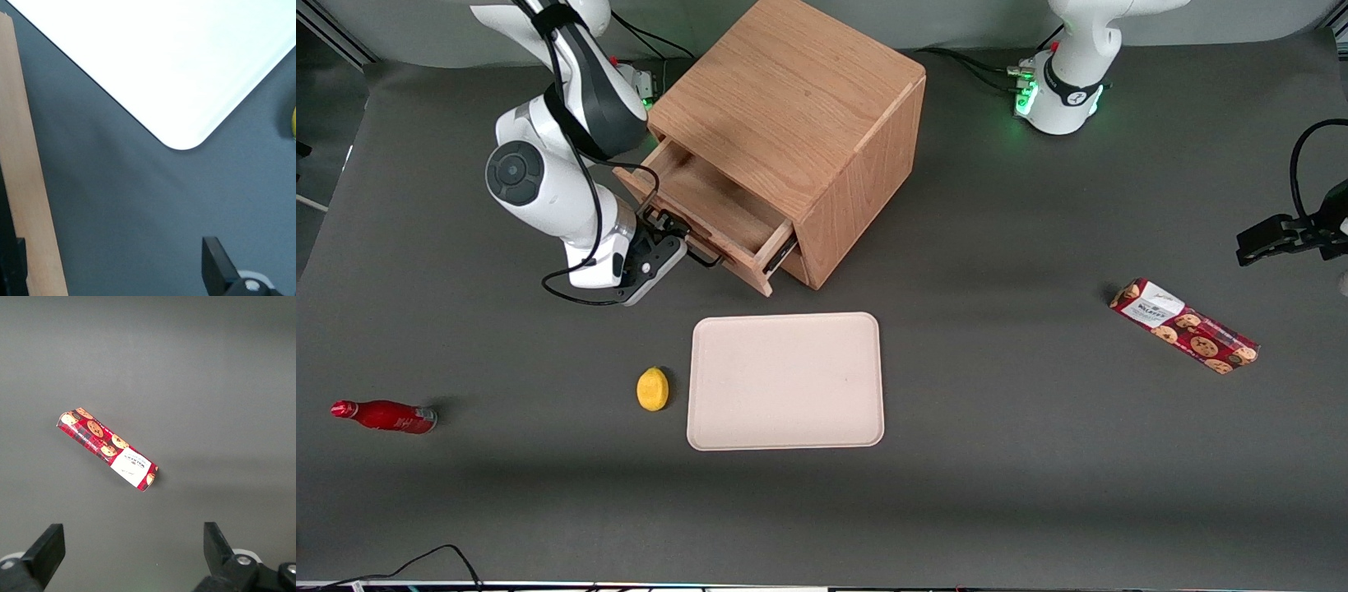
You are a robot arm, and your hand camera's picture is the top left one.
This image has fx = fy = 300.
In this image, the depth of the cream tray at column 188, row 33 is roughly 0.34 meters.
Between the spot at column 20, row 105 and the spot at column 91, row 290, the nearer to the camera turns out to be the spot at column 20, row 105.
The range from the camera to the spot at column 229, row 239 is 0.38 meters.
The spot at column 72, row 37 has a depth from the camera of 0.36 meters.
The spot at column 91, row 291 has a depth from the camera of 0.41 meters.
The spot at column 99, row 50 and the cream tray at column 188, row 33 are 0.11 meters apart.
